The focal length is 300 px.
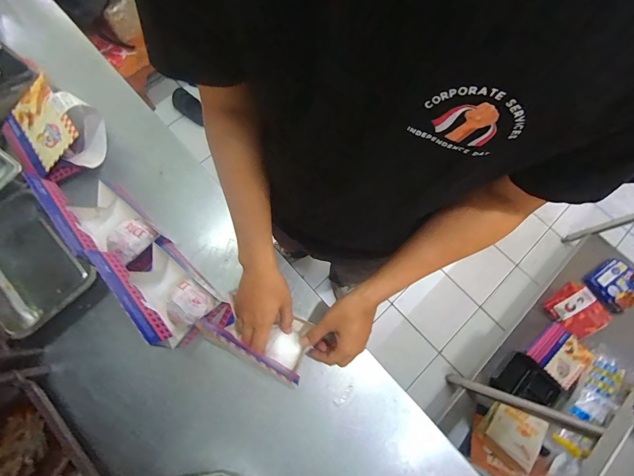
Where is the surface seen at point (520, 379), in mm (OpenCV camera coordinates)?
(770, 534, 1136)

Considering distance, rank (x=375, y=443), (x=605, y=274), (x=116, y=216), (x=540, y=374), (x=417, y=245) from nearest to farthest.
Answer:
1. (x=417, y=245)
2. (x=375, y=443)
3. (x=116, y=216)
4. (x=540, y=374)
5. (x=605, y=274)

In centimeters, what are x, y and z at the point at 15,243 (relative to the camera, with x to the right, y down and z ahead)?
(-63.5, 1.2, 63.3)

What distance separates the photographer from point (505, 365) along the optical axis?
117.6cm

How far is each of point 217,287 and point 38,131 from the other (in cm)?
48.8

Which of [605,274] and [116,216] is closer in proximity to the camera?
[116,216]

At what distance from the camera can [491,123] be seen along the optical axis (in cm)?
21.4

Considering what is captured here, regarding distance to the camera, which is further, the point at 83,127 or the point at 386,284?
the point at 83,127

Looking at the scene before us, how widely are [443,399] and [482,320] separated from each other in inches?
15.65

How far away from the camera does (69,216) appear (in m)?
0.491

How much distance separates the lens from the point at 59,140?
60.2cm

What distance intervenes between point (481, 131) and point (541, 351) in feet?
4.324

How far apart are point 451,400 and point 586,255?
901 mm

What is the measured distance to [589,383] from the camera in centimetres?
107.9

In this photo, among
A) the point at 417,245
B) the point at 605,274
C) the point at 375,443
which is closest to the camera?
the point at 417,245

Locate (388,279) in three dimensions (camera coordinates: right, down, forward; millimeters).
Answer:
(107, 63, 451)

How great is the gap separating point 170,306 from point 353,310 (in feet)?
1.059

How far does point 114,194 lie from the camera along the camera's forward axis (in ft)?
2.024

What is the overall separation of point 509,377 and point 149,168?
4.553 ft

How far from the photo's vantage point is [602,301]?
1.282m

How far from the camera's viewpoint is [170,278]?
58.3 centimetres

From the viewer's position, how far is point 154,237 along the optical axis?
0.567m

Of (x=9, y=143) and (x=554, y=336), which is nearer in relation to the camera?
(x=9, y=143)
